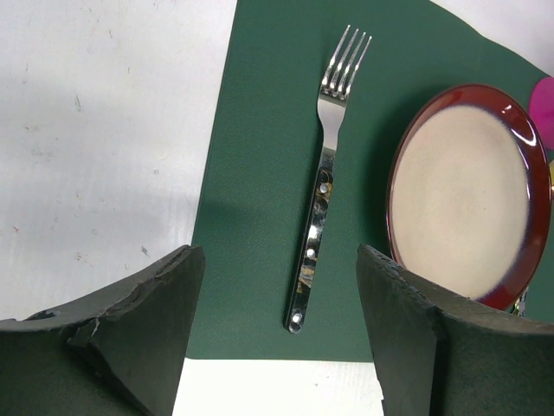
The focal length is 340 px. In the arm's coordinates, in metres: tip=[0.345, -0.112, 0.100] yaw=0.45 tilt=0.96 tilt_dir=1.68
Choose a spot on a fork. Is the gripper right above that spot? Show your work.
Fork: at (335, 87)
Going straight down, the gripper lands at: (226, 239)
Error right in the picture ~ 0.078 m
Error up in the picture ~ 0.109 m
Picture right, in the arm's axes = (cos(yaw), sin(yaw)) = (cos(0.45), sin(0.45)) = (0.900, 0.435)
Picture up, in the arm's axes = (-sin(yaw), cos(yaw)) = (-0.435, 0.900)
Move = error right * picture right + error up * picture up = 0.078 * (0.900, 0.435) + 0.109 * (-0.435, 0.900) = (0.023, 0.132) m
Target = tip + move = (0.345, -0.112) + (0.023, 0.132) = (0.368, 0.020) m
Distance to move = sqrt(0.023**2 + 0.132**2) = 0.134 m
Lined up (within 0.02 m)? 0.134 >= 0.02, so no
